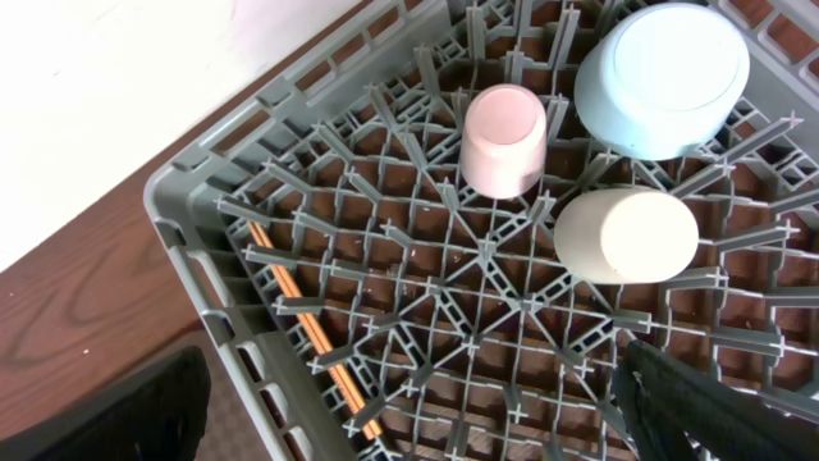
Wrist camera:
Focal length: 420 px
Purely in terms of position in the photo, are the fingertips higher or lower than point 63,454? higher
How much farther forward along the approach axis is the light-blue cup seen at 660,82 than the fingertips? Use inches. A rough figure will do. 9 in
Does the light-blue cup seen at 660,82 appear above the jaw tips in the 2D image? yes
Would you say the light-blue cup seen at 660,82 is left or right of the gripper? right
